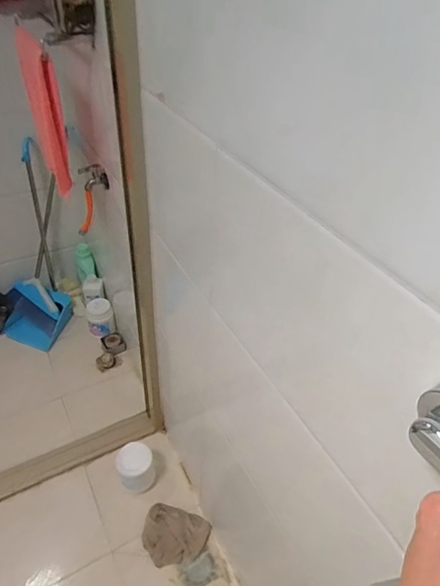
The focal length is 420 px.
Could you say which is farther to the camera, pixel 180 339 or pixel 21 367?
pixel 21 367

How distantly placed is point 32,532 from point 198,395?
614mm

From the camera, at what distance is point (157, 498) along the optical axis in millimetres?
1278

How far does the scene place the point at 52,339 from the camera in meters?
1.763

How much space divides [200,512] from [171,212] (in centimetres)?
90.4

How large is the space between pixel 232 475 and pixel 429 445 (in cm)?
103.1

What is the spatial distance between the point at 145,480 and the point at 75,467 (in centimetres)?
25.5

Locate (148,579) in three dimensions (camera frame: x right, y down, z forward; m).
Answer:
(-0.195, 0.781, 1.147)

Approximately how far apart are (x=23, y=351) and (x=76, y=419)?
0.389 metres

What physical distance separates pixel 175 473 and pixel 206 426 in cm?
18.9

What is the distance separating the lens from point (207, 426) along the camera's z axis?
4.418 ft

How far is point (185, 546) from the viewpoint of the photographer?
1.190m

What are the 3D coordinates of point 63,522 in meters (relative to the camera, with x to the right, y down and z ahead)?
(-0.463, 0.683, 1.250)

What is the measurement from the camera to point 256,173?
0.534 m

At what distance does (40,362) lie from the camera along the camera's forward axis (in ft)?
5.507

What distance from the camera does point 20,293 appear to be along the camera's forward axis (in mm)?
1744

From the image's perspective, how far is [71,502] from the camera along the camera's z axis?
4.196ft

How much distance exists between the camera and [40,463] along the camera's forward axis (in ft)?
4.469

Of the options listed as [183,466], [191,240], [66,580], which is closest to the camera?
[191,240]

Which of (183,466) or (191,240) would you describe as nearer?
(191,240)

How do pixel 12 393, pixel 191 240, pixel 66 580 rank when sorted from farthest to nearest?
pixel 12 393
pixel 66 580
pixel 191 240

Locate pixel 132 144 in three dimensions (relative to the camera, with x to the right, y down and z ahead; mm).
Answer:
(-179, -304, 858)

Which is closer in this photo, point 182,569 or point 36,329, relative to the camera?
point 182,569
